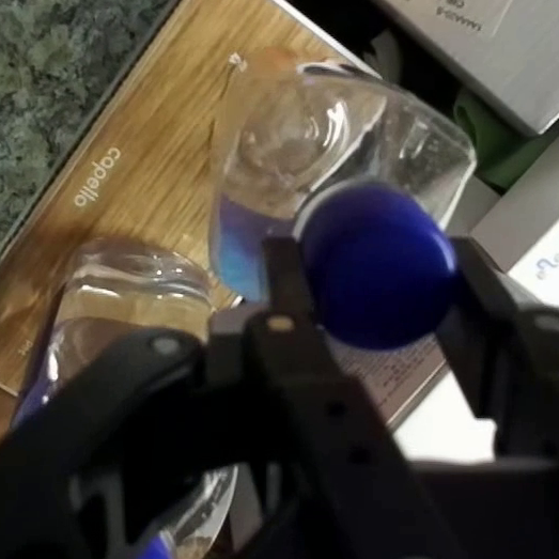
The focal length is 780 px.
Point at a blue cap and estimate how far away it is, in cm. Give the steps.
Location: (377, 246)
Opposite edges: (360, 184), (401, 347)
Apparent size = sqrt((401 - 360)^2 + (347 - 184)^2) = 168 px
True size ≈ 3.4 cm
Depth = focal length * true size / apparent size = 780 * 3.4 / 168 = 15.8 cm
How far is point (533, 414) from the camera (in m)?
0.115
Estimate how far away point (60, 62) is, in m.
0.474
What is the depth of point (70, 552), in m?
0.084
